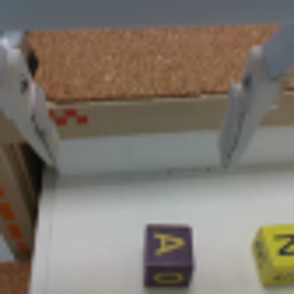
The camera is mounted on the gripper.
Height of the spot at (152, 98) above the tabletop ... 10 centimeters
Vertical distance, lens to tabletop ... 29 centimeters
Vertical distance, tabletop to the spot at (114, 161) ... 2 centimeters
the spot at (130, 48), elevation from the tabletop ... 11 centimeters
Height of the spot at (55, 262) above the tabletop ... 0 centimeters
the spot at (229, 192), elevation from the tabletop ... 0 centimeters
